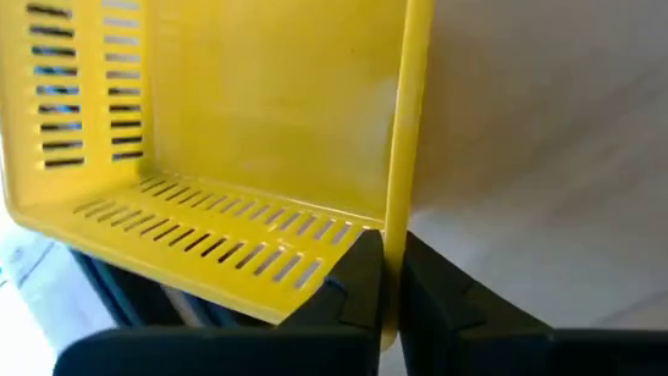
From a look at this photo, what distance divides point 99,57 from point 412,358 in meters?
0.17

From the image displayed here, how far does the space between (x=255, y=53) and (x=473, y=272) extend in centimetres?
12.4

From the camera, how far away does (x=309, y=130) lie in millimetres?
162

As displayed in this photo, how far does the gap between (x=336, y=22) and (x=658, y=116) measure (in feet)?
0.36

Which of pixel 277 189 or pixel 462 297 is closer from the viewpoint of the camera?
pixel 462 297

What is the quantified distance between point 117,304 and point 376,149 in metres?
0.18

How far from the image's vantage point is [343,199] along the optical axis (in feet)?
0.53

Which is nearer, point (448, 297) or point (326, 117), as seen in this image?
point (448, 297)

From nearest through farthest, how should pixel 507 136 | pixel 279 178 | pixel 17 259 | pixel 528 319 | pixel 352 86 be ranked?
1. pixel 528 319
2. pixel 507 136
3. pixel 352 86
4. pixel 279 178
5. pixel 17 259

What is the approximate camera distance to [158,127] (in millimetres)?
198

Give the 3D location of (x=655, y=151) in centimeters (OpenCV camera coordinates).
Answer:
(9.7, -1.1, 11.3)

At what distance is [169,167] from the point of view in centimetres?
20.0

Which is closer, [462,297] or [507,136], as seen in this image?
[462,297]

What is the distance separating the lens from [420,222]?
15.0 cm

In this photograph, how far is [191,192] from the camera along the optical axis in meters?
0.18

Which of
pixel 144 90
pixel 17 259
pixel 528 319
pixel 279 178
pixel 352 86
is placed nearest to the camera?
pixel 528 319

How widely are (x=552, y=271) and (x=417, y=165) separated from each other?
0.196 feet

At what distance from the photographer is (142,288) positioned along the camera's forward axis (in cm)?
22.4

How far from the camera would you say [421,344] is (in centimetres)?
7.5

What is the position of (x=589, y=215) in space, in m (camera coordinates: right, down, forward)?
(0.083, 0.009, 0.124)

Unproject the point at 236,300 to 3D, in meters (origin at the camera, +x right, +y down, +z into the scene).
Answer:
(-0.028, 0.033, 0.118)

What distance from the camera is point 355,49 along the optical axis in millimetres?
148

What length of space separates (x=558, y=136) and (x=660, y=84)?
1.19 inches
